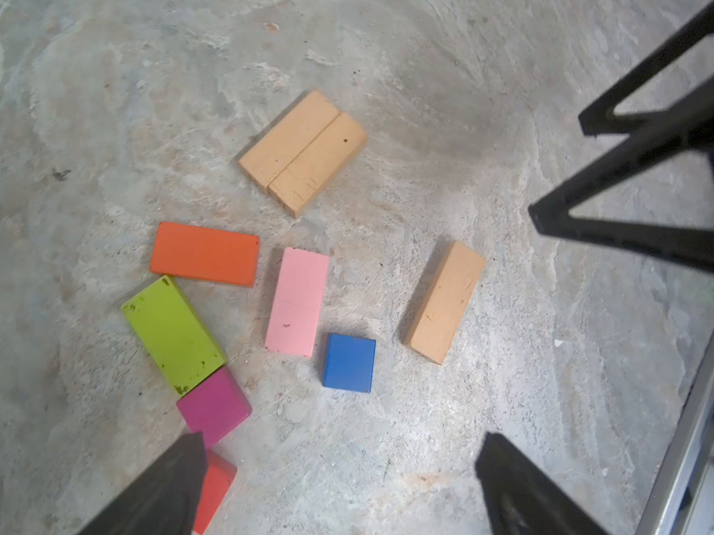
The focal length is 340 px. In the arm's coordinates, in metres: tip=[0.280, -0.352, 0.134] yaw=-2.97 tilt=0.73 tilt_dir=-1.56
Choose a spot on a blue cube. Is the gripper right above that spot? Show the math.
Blue cube: pixel (350, 358)
Going straight down, the gripper lands at: (310, 393)
Gap right in the picture ≈ 0.023 m
Gap up in the picture ≈ 0.019 m
Picture right, in the arm's axes = (cos(yaw), sin(yaw)) = (cos(-2.97), sin(-2.97)) = (-0.985, -0.171)
Picture up, in the arm's axes = (-sin(yaw), cos(yaw)) = (0.171, -0.985)
Move = gap right · picture right + gap up · picture up = 0.023 · (-0.985, -0.171) + 0.019 · (0.171, -0.985) = (-0.019, -0.023) m
New position = tip + move = (0.280, -0.352) + (-0.019, -0.023) = (0.261, -0.375) m
Length of the move = √((-0.019)² + (-0.023)²) = 0.030 m
Lined up (within 0.02 m)? 0.030 ≥ 0.02, so no
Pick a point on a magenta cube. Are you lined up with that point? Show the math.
Magenta cube: pixel (213, 407)
Going straight down, the gripper lands at: (310, 393)
Gap right in the picture ≈ -0.055 m
Gap up in the picture ≈ -0.004 m
Picture right, in the arm's axes = (cos(yaw), sin(yaw)) = (cos(-2.97), sin(-2.97)) = (-0.985, -0.171)
Picture up, in the arm's axes = (-sin(yaw), cos(yaw)) = (0.171, -0.985)
Move = gap right · picture right + gap up · picture up = -0.055 · (-0.985, -0.171) + (-0.004) · (0.171, -0.985) = (0.053, 0.013) m
New position = tip + move = (0.280, -0.352) + (0.053, 0.013) = (0.333, -0.339) m
Length of the move = √(0.053² + 0.013²) = 0.055 m
Lined up (within 0.02 m)? 0.055 ≥ 0.02, so no
